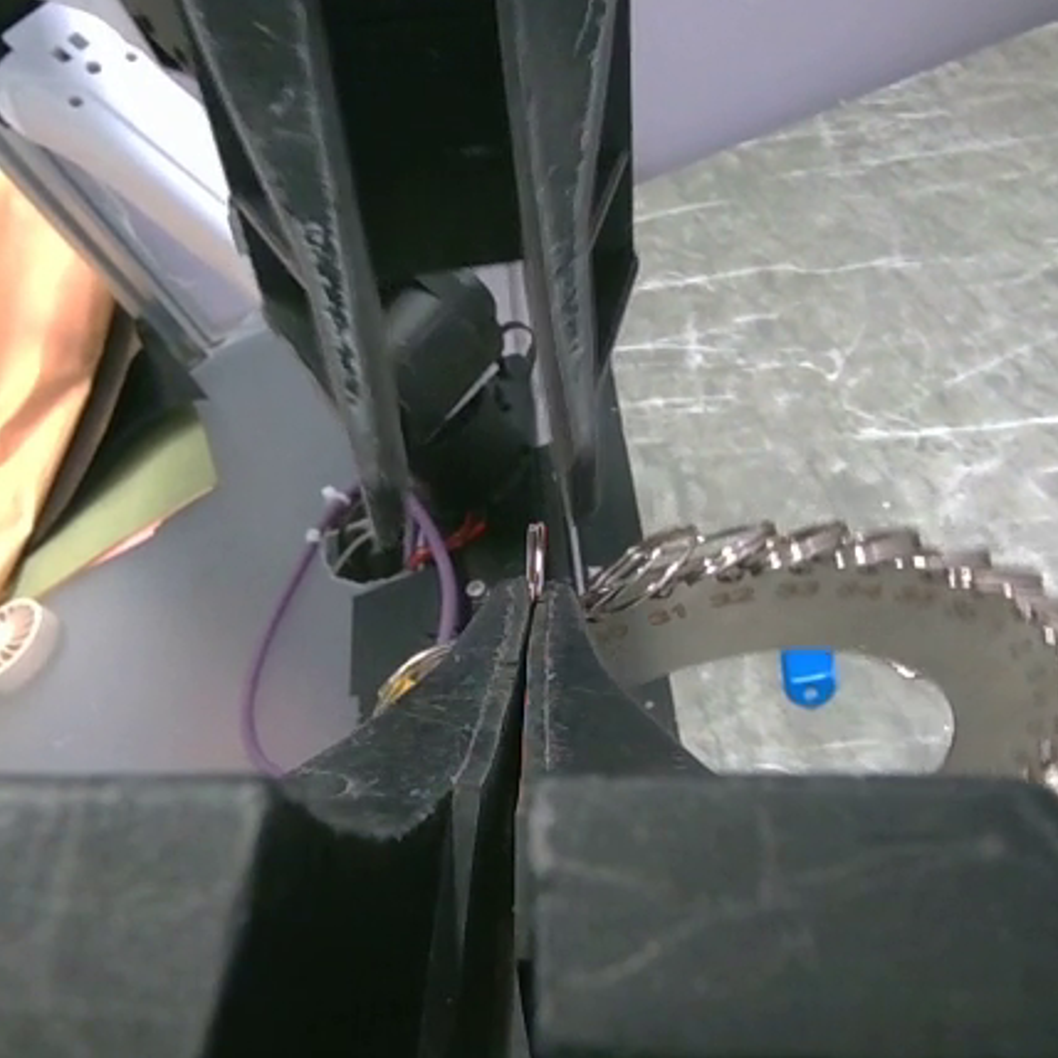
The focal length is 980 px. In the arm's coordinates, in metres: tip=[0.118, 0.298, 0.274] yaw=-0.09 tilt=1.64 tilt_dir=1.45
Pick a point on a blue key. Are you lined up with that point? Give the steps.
Blue key: at (804, 671)
Where the gripper would land if lowered straight down: (838, 1046)
Error right in the image ≈ 0.012 m, ignoring height (the point only appears left of the landing spot because of the viewpoint)
Error up in the image ≈ 0.142 m
Image right, in the arm's axes = (cos(yaw), sin(yaw)) = (cos(-0.09), sin(-0.09)) = (0.996, -0.090)
Image up, in the arm's axes = (-sin(yaw), cos(yaw)) = (0.090, 0.996)
Move = error right × image right + error up × image up = 0.012 × (0.996, -0.090) + 0.142 × (0.090, 0.996) = (0.025, 0.140) m
Target = tip + move = (0.118, 0.298) + (0.025, 0.140) = (0.143, 0.438) m
Distance to move = √(0.025² + 0.140²) = 0.142 m
Lined up (within 0.02 m)? 0.142 ≥ 0.02, so no
